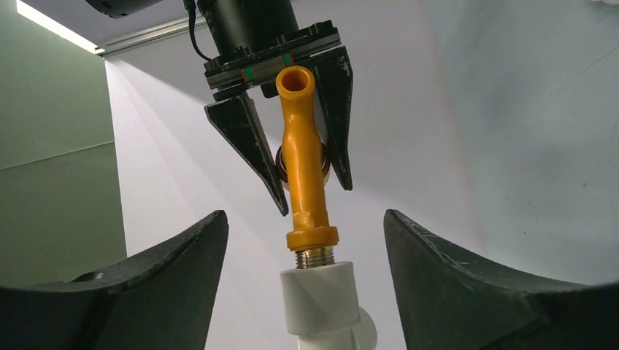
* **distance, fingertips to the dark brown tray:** dark brown tray not found
